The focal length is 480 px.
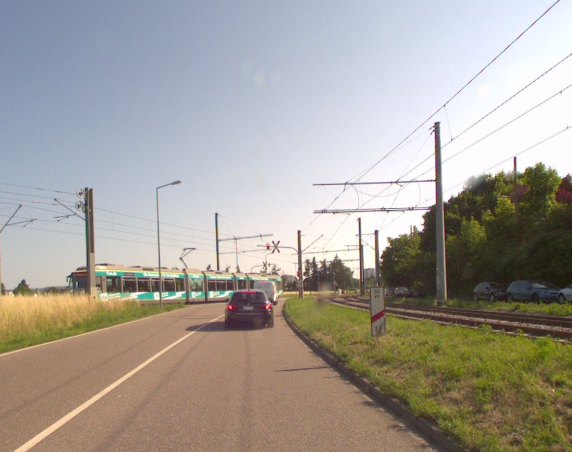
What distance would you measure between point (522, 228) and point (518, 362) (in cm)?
3348

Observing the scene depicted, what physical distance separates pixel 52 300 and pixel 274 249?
29.7 m

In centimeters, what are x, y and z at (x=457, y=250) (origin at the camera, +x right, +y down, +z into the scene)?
(1512, 242, 4592)

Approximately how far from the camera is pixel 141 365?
891 cm

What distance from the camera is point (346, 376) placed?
804 centimetres

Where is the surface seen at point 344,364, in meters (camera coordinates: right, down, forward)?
(0.99, 2.44, 8.45)

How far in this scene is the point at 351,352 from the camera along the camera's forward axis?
365 inches

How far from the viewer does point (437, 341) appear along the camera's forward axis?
8.05m

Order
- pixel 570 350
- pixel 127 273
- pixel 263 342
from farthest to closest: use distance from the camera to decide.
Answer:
1. pixel 127 273
2. pixel 263 342
3. pixel 570 350

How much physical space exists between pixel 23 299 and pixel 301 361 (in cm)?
1685

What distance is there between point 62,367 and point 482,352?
739 cm

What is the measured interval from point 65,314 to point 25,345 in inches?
283

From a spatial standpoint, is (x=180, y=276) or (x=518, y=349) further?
(x=180, y=276)

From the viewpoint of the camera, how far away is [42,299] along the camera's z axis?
69.2ft

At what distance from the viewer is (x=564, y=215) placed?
34.8 meters

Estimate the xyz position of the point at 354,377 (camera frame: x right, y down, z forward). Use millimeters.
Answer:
(1087, 2490, 7845)

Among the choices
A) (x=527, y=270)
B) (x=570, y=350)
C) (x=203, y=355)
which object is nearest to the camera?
(x=570, y=350)

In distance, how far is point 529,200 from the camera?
122ft

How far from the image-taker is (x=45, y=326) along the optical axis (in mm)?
16450

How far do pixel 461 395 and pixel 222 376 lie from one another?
3991 mm

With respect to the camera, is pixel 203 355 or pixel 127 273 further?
pixel 127 273

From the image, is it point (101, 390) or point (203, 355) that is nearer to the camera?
point (101, 390)

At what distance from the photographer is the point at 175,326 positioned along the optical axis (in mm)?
18248
